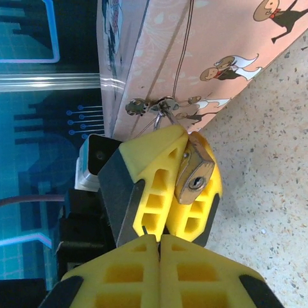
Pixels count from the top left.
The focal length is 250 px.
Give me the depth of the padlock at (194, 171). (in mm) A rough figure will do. 124 millimeters
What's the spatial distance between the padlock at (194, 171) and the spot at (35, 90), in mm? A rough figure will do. 872 millimeters
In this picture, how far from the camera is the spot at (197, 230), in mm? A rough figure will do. 149 millimeters
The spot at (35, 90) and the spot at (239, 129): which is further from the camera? The spot at (35, 90)
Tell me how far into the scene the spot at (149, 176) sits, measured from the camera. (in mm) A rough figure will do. 127 millimeters
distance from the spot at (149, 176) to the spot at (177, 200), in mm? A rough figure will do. 22 millimeters
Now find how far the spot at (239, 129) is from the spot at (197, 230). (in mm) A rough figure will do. 97 millimeters
